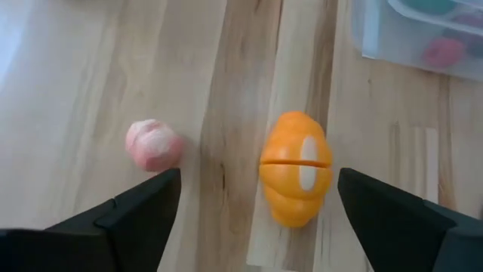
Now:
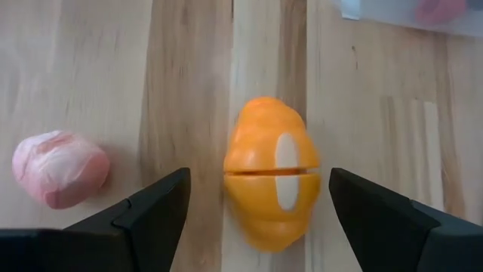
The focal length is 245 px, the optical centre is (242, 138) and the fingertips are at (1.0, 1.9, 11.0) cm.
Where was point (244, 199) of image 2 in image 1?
[275, 180]
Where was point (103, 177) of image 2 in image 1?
[178, 155]
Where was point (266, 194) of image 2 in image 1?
[291, 177]
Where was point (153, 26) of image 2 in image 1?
[219, 51]
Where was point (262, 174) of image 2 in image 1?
[290, 163]
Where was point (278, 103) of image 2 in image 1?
[305, 116]
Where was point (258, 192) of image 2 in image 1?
[285, 176]
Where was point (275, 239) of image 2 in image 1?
[296, 213]
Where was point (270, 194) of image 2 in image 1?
[294, 178]
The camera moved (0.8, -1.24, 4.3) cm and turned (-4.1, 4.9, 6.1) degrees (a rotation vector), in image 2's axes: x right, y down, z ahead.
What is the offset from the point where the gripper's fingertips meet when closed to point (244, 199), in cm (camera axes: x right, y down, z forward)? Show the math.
In image 1: (275, 180)
Lens distortion: small
With the camera's turn undone = (275, 180) rotated by (4.1, -4.9, -6.1) degrees = (257, 159)
Disparity in y = 159 - 199 = -40 px
Pixels from centre = 159 - 138 = 21 px
Depth = (focal length * move down - pixels from centre * move ahead) / disparity = (245 * (-1.24) - 21 * 4.3) / (-40) = (-303.8 - 90.3) / (-40) = -394.1 / (-40) = 9.9 cm
Right of the camera = (x - centre x) * depth / focal length = (244 - 242) * 9.9 / 245 = 0.1 cm
Down from the camera = (y - centre y) * depth / focal length = (199 - 138) * 9.9 / 245 = 2.5 cm
From the fingertips = (right, down, depth) - fingertips = (0.1, 2.5, 9.9) - (1.0, 1.9, 11.0) = (-0.9, 0.6, -1.1) cm
If I closed now, would that point be between the fingertips? yes
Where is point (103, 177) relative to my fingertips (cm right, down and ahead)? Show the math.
In image 1: (178, 155)
Lens distortion: small
With the camera's turn undone = (178, 155) rotated by (4.1, -4.9, -6.1) degrees = (157, 146)
Disparity in x = 157 - 103 = 54 px
Pixels from centre = 157 - 242 = -85 px
Depth = (focal length * move right - pixels from centre * move ahead) / disparity = (245 * 0.8 - (-85) * 4.3) / 54 = (196 - (-365.5)) / 54 = 561.5 / 54 = 10.4 cm
Right of the camera = (x - centre x) * depth / focal length = (103 - 242) * 10.4 / 245 = -5.9 cm
Down from the camera = (y - centre y) * depth / focal length = (177 - 138) * 10.4 / 245 = 1.7 cm
From the fingertips = (right, down, depth) - fingertips = (-5.9, 1.7, 10.4) - (1.0, 1.9, 11.0) = (-6.9, -0.2, -0.6) cm
If I closed now, would that point be between the fingertips? no
